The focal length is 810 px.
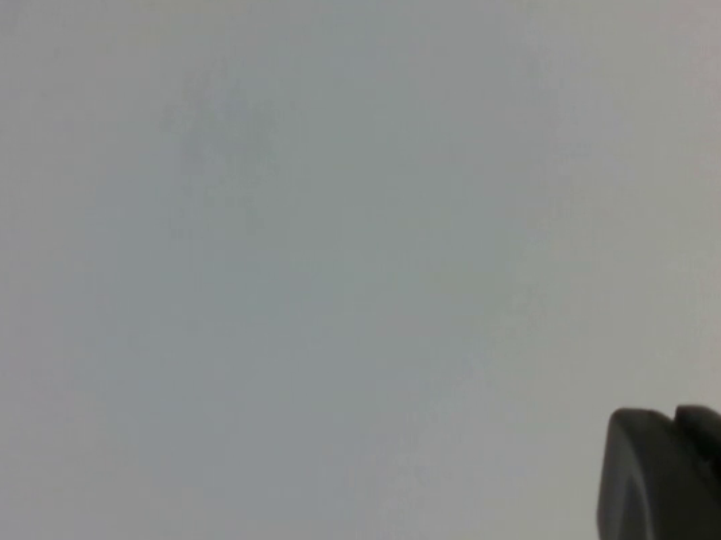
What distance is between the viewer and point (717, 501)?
8.5 cm

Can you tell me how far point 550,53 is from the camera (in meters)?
0.347

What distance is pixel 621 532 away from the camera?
104mm

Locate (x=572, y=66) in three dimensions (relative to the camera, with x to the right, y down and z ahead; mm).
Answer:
(90, -87, 348)

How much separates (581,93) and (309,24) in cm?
11.9

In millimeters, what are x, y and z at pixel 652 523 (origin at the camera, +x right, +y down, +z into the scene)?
(29, 25, 83)

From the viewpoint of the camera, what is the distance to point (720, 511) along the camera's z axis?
0.083 metres

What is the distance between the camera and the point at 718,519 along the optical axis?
0.267ft

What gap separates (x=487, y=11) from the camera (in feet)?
1.131

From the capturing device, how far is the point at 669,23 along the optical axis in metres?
0.347

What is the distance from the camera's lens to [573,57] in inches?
13.68

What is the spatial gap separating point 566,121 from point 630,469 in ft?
0.887

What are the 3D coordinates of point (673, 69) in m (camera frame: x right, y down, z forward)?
(0.132, -0.085, 0.348)

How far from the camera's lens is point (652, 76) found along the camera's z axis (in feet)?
1.144

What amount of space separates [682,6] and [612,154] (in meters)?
0.068
